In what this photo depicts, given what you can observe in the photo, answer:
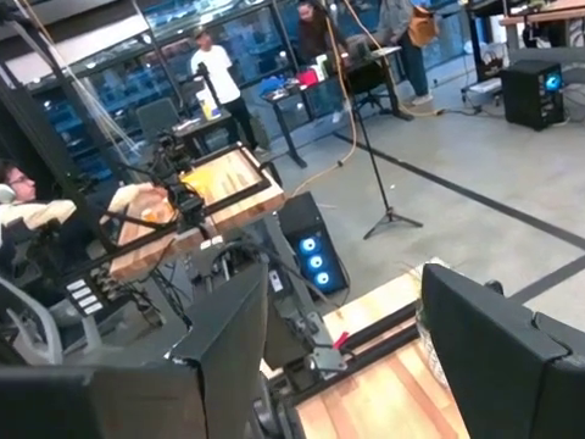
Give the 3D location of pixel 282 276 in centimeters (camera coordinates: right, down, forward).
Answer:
(-5.1, 30.4, 214.6)

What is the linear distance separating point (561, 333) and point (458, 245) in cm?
250.7

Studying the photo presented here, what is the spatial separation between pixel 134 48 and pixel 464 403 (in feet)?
18.982

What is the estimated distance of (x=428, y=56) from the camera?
5.142 metres

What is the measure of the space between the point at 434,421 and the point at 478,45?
15.651ft

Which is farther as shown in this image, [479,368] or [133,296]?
[133,296]

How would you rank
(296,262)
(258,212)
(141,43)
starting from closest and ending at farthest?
1. (258,212)
2. (296,262)
3. (141,43)

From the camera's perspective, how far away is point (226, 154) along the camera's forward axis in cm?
273.0

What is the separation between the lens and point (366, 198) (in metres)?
3.356

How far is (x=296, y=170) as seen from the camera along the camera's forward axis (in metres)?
4.605

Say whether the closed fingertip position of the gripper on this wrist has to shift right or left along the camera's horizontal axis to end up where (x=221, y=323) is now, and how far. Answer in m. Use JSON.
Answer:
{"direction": "left", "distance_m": 0.030}

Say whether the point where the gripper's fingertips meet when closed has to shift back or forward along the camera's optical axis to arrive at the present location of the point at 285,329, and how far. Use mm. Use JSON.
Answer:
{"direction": "forward", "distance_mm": 576}

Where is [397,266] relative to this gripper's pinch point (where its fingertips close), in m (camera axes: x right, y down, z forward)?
(0.638, 0.272, 2.312)

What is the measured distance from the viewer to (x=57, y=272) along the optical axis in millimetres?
1700

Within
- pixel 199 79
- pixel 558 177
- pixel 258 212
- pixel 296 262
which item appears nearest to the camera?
pixel 258 212

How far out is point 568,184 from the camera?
2456 millimetres

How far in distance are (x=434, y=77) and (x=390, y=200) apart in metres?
3.020

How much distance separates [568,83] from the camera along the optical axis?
10.632 feet

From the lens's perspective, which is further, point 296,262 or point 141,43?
point 141,43

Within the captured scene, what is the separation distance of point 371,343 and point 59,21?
18.755 ft

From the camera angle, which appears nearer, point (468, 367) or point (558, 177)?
point (468, 367)

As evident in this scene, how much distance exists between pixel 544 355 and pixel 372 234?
9.318ft

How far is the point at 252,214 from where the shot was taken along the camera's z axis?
1718 mm

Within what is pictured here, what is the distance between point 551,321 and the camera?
7.0 centimetres

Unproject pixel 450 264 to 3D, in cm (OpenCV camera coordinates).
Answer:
(92.2, 25.9, 225.6)

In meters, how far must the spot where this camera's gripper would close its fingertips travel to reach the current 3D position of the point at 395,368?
0.698

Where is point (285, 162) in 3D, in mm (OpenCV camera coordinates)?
(-72, -707, 4963)
